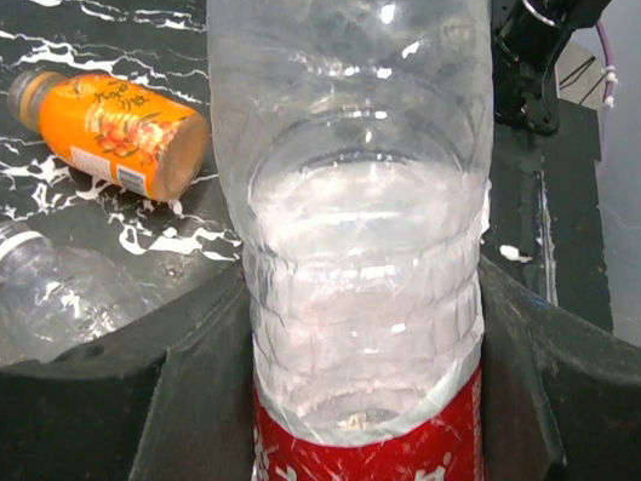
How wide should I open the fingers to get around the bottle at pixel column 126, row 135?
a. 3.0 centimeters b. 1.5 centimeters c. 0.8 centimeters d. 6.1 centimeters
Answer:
d
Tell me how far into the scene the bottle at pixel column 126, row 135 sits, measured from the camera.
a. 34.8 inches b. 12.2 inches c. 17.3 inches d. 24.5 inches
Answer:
b
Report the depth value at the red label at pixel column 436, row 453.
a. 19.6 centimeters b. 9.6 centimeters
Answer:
b
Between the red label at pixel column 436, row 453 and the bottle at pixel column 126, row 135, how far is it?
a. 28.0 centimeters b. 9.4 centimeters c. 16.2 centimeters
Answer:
a
